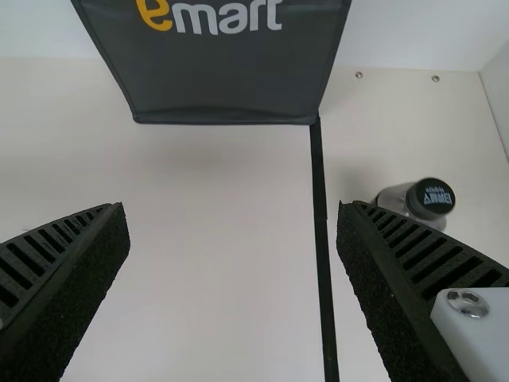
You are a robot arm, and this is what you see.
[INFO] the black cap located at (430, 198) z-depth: 29 cm
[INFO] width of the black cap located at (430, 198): 4 cm
